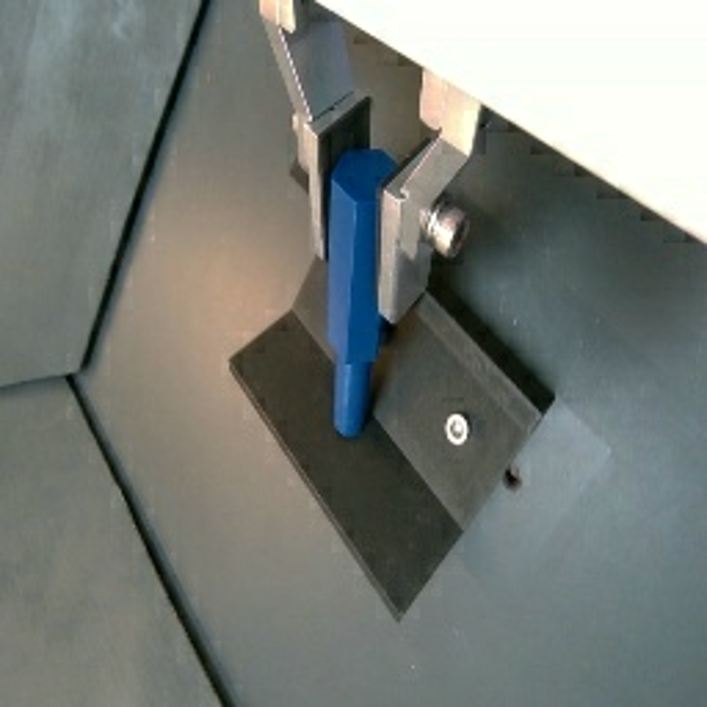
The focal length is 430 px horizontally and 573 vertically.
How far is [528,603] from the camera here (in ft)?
0.590

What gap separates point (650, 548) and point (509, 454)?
0.178 feet

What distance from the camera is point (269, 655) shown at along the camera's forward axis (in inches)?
9.97

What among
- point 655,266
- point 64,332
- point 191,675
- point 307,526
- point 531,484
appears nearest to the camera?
point 655,266

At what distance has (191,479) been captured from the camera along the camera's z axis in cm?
28.5

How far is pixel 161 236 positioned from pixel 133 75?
0.253 ft

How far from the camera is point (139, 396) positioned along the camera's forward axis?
313 mm

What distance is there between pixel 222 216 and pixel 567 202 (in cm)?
19.3

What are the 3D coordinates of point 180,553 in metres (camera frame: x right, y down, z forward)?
(-0.112, 0.103, 0.292)

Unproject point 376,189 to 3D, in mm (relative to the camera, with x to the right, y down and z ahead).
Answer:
(9, -34, 119)

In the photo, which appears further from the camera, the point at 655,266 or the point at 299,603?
the point at 299,603

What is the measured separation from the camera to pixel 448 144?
0.340 ft

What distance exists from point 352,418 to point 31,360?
0.289m

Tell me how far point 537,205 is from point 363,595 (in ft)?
0.530

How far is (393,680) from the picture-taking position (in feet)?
0.696

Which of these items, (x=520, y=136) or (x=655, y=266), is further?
(x=520, y=136)

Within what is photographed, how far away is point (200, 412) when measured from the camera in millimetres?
281

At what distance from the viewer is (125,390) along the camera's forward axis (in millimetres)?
322

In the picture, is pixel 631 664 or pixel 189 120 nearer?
pixel 631 664

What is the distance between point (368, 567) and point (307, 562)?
0.236 ft

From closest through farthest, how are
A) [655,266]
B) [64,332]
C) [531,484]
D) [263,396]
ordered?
1. [655,266]
2. [531,484]
3. [263,396]
4. [64,332]

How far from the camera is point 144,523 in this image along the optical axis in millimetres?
312

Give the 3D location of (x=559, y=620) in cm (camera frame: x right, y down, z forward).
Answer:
(8.7, 8.2, 17.4)
